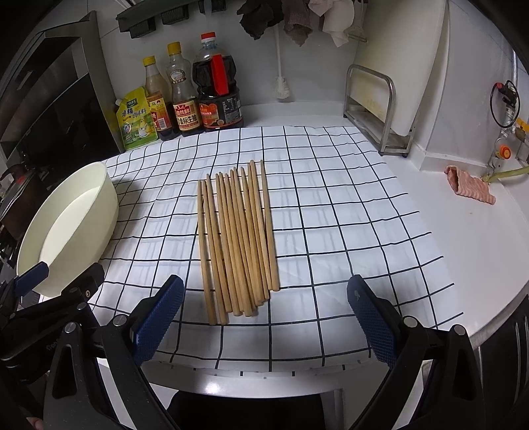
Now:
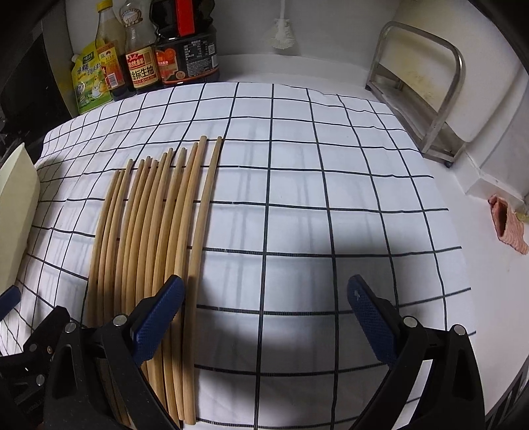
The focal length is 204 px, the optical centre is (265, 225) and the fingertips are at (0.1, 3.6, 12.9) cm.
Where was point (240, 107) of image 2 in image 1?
[267, 142]
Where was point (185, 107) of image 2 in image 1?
[231, 143]
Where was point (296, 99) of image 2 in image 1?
[299, 134]
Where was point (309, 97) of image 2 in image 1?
[307, 132]
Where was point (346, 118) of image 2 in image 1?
[331, 141]
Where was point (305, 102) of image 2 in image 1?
[305, 135]
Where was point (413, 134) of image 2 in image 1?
[374, 142]
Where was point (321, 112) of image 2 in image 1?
[315, 140]
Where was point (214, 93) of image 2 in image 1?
[248, 134]
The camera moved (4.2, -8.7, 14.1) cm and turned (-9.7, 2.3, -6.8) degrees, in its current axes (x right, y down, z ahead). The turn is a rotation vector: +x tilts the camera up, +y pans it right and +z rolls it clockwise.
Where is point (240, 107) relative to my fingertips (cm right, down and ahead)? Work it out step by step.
In image 1: (267, 142)
Lens distortion: too large to triangulate
Depth ≈ 21.2 cm
Right of the camera ≈ -3.1 cm
Down from the camera ≈ -14.1 cm
Offset = (right, down, depth) − fingertips = (-3.1, -14.1, 21.2) − (0.1, 3.6, 12.9) = (-3.2, -17.7, 8.3) cm
Between the fingers? no
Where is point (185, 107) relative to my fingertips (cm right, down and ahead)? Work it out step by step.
In image 1: (231, 143)
Lens distortion: too large to triangulate
Depth ≈ 21.7 cm
Right of the camera ≈ -10.5 cm
Down from the camera ≈ -15.4 cm
Offset = (right, down, depth) − fingertips = (-10.5, -15.4, 21.7) − (0.1, 3.6, 12.9) = (-10.6, -19.0, 8.8) cm
Between the fingers? no
